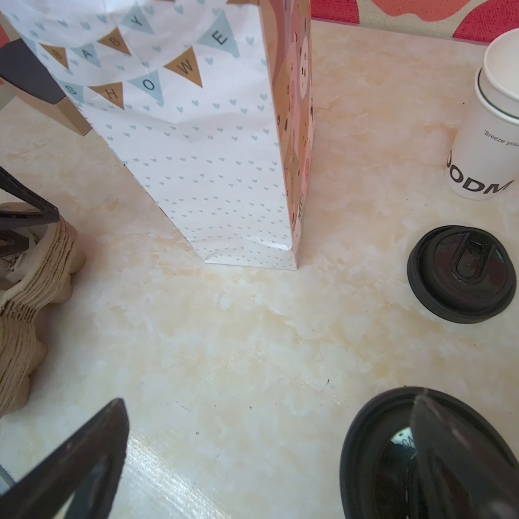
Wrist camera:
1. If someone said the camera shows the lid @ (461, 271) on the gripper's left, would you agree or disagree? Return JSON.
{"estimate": "disagree"}
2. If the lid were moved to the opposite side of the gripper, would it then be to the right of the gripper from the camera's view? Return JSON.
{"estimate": "no"}
